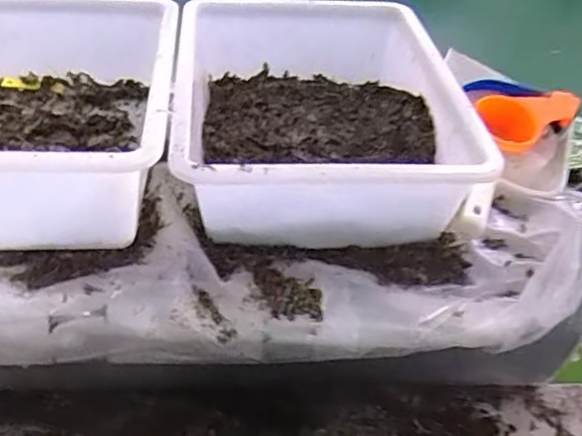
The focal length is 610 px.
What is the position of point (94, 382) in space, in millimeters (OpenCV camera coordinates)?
(-203, 170, 638)

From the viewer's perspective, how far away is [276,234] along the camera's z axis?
1.858ft

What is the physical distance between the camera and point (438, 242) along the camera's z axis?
0.587m

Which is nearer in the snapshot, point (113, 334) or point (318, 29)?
point (113, 334)

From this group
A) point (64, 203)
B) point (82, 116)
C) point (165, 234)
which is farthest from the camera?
point (82, 116)

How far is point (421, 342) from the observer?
557 mm

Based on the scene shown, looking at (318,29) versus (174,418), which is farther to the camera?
(318,29)

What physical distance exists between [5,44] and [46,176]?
377mm

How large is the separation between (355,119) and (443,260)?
192mm

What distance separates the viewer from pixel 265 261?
55.5 centimetres

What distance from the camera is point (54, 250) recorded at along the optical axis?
0.533m

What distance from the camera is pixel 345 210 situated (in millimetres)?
539

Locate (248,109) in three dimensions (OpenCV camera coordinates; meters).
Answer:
(-0.048, -0.122, 0.683)

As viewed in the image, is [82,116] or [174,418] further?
[82,116]

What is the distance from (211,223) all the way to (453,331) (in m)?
0.241

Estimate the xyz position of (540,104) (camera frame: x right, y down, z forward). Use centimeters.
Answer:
(31.3, -14.3, 76.2)

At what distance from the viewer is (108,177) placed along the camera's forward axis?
463mm

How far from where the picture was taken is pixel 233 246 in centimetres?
56.6

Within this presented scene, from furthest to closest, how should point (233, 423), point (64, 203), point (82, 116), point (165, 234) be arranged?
point (82, 116), point (233, 423), point (165, 234), point (64, 203)

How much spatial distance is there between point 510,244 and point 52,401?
19.21 inches

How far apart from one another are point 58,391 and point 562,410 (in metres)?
0.541

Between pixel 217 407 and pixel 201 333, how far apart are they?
13.7 centimetres

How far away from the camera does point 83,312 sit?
500 millimetres
